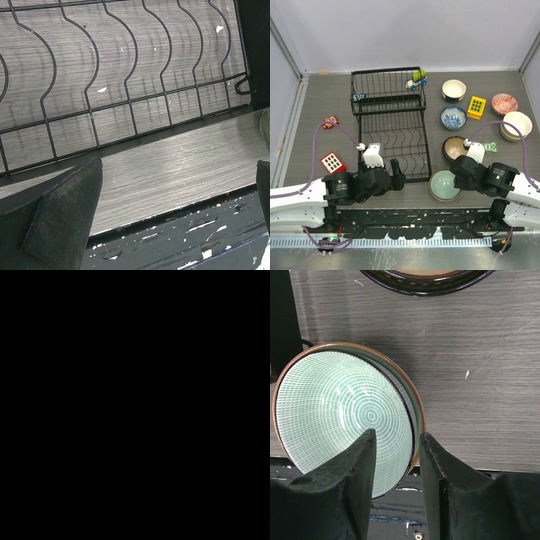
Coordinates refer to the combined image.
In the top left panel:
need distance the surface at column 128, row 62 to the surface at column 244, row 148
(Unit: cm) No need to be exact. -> about 17 cm
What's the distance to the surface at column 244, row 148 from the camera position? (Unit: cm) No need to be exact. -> about 30 cm
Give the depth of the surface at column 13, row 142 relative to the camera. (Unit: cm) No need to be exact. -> about 25 cm
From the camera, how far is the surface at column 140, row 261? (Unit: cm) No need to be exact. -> about 28 cm
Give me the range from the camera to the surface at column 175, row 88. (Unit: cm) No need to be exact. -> about 28 cm
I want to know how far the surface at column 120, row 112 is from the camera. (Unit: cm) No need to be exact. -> about 27 cm
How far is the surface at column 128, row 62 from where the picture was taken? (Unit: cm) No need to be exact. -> about 27 cm
